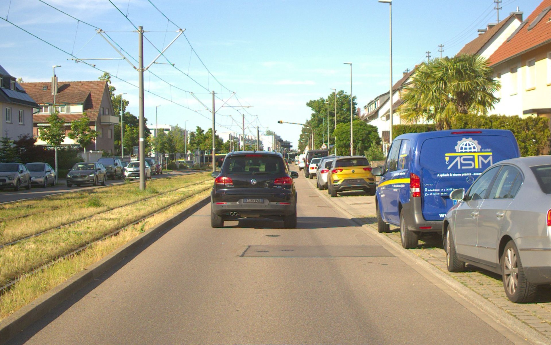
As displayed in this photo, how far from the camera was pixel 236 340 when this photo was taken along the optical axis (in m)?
8.16

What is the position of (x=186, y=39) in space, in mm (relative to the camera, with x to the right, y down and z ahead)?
(-3833, -5629, 42978)

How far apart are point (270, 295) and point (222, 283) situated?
134 cm

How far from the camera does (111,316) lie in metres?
9.40

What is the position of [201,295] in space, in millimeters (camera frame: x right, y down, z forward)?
(-787, 1379, 10777)

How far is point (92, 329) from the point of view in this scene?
8748 millimetres

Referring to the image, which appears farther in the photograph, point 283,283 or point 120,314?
point 283,283

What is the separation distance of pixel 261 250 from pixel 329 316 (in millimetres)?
6502

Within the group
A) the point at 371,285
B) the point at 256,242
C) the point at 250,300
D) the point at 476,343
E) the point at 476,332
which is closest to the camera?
the point at 476,343

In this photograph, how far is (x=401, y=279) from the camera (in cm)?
1224

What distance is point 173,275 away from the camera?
41.3ft

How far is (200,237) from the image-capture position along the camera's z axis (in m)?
18.6

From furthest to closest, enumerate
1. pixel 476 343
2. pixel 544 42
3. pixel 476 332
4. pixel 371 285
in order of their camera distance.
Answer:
1. pixel 544 42
2. pixel 371 285
3. pixel 476 332
4. pixel 476 343

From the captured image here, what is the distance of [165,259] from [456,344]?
7218 millimetres

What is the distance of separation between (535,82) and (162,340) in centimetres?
4000

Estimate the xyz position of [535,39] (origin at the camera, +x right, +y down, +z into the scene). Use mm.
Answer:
(12230, -5989, 46003)

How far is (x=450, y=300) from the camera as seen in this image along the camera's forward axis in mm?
10463

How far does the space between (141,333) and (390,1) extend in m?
39.5

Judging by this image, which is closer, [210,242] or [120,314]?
[120,314]

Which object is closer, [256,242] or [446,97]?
[256,242]

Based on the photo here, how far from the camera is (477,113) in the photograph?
38.7m

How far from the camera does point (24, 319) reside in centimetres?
845

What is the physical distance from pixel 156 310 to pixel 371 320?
214cm
